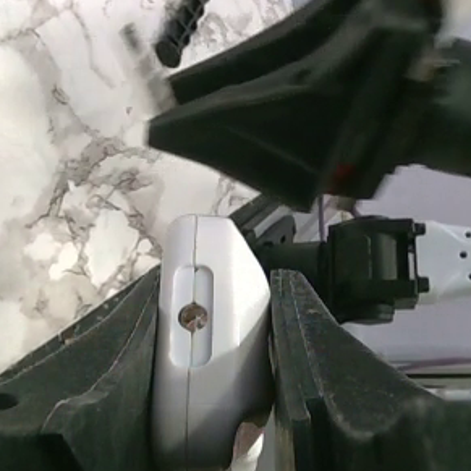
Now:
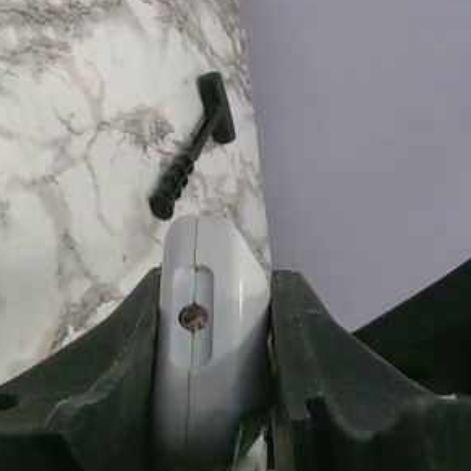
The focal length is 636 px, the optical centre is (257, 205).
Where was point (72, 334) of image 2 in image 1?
[73, 191]
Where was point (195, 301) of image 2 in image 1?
moved
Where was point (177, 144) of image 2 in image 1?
out of view
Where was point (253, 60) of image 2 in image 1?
out of view
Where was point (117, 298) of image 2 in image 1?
[123, 151]
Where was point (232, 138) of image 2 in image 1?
out of view
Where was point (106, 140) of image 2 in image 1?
out of view
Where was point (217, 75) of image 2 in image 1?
out of view
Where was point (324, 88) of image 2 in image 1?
out of view
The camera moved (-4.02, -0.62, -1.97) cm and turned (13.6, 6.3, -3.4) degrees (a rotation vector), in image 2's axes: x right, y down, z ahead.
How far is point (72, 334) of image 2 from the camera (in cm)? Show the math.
Same point in image 1: (73, 191)
Lens distortion: small
With the camera's turn undone = (73, 191) rotated by (-13.6, -6.3, 3.4) degrees = (-14, 333)
Parallax in x = -14 − 72 = -86 px
Pixels from centre = -14 − 257 = -271 px
Depth = (focal length × move right − pixels from centre × move ahead) ÷ parallax = (636 × (-4.02) − (-271) × (-1.97)) ÷ (-86) = (-2556.72 − 533.87) ÷ (-86) = -3090.59 ÷ (-86) = 35.9 cm
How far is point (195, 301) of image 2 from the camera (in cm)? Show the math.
Same point in image 1: it moved, so can't triangulate
Depth by eye ≈ 11.1 cm
